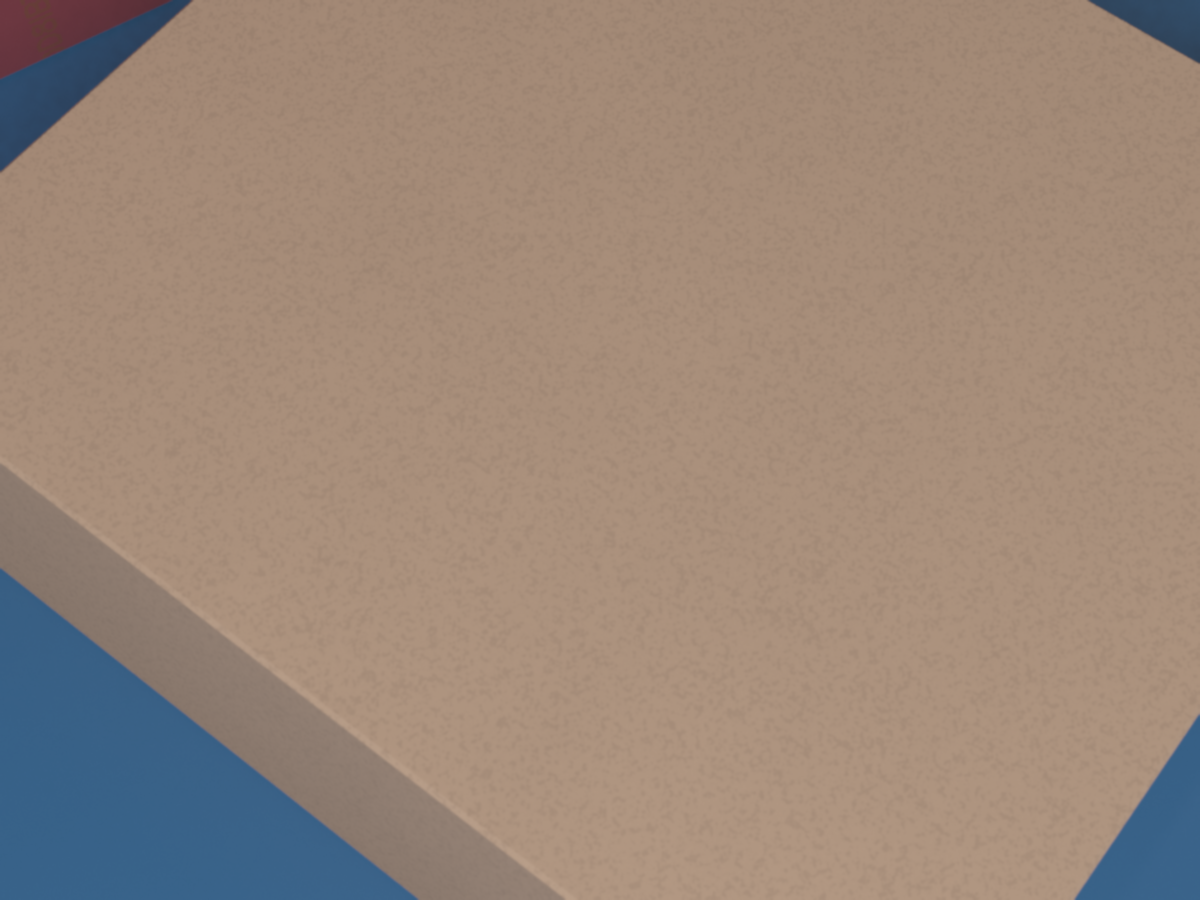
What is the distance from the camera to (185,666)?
13.14 inches

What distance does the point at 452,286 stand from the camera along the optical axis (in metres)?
0.324

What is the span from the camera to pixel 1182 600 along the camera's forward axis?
300 mm

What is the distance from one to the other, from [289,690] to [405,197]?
0.085 m

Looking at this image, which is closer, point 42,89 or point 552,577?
point 552,577

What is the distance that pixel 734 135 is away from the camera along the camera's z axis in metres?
0.338

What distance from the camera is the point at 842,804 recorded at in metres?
0.285

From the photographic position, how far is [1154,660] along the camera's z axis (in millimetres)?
295

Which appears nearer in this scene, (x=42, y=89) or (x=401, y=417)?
(x=401, y=417)

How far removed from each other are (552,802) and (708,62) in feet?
0.433

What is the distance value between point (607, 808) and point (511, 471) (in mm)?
55

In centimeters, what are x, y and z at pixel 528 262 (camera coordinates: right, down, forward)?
(-1.1, -3.0, 32.6)

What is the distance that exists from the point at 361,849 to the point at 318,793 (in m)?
0.018

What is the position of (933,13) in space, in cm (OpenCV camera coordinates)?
(5.7, -7.5, 35.0)

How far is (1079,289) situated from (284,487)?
0.129 m

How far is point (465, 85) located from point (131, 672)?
0.124m

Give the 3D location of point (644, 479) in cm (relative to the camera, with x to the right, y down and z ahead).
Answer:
(0.7, 0.4, 30.8)

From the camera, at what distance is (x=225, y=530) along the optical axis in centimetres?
30.3

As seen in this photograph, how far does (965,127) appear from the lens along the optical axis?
0.339m

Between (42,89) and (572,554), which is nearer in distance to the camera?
(572,554)

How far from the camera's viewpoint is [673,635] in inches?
11.66
